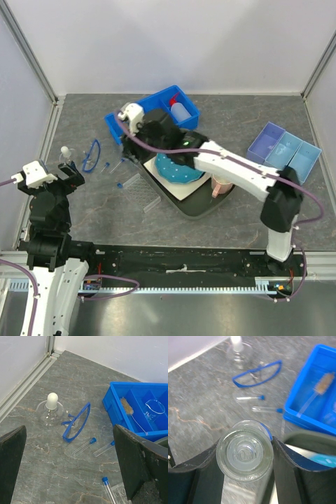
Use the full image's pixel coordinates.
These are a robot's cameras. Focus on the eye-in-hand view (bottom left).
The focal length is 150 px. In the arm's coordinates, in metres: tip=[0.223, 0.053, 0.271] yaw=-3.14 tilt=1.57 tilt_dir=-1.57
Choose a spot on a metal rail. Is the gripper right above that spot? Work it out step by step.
Metal rail: at (18, 392)
Going straight down, the gripper lands at: (47, 491)
Error right in the picture: about -0.132 m
Error up in the picture: about 0.314 m
Picture right, in the arm's axes = (cos(yaw), sin(yaw)) = (cos(-3.14), sin(-3.14)) = (-1.000, -0.002)
Picture up, in the arm's axes = (-sin(yaw), cos(yaw)) = (0.002, -1.000)
Move = error right * picture right + error up * picture up = -0.132 * (-1.000, -0.002) + 0.314 * (0.002, -1.000) = (0.133, -0.314) m
New position = tip + move = (0.223, 0.053) + (0.133, -0.314) = (0.356, -0.261) m
Distance to move = sqrt(0.133^2 + (-0.314)^2) = 0.341 m
Lined up (within 0.02 m)? 0.341 >= 0.02, so no
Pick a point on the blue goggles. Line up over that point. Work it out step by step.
Blue goggles: at (78, 420)
Going straight down, the gripper lands at: (47, 491)
Error right in the picture: about 0.076 m
Error up in the picture: about 0.205 m
Picture right, in the arm's axes = (cos(yaw), sin(yaw)) = (cos(-3.14), sin(-3.14)) = (-1.000, -0.002)
Picture up, in the arm's axes = (-sin(yaw), cos(yaw)) = (0.002, -1.000)
Move = error right * picture right + error up * picture up = 0.076 * (-1.000, -0.002) + 0.205 * (0.002, -1.000) = (-0.076, -0.205) m
New position = tip + move = (0.223, 0.053) + (-0.076, -0.205) = (0.147, -0.152) m
Distance to move = sqrt((-0.076)^2 + (-0.205)^2) = 0.219 m
Already lined up (within 0.02 m)? 0.219 >= 0.02, so no
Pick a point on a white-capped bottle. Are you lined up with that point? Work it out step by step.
White-capped bottle: at (50, 409)
Going straight down, the gripper lands at: (47, 491)
Error right in the picture: about -0.015 m
Error up in the picture: about 0.185 m
Picture right, in the arm's axes = (cos(yaw), sin(yaw)) = (cos(-3.14), sin(-3.14)) = (-1.000, -0.002)
Picture up, in the arm's axes = (-sin(yaw), cos(yaw)) = (0.002, -1.000)
Move = error right * picture right + error up * picture up = -0.015 * (-1.000, -0.002) + 0.185 * (0.002, -1.000) = (0.015, -0.185) m
New position = tip + move = (0.223, 0.053) + (0.015, -0.185) = (0.238, -0.132) m
Distance to move = sqrt(0.015^2 + (-0.185)^2) = 0.186 m
Lined up (within 0.02 m)? 0.186 >= 0.02, so no
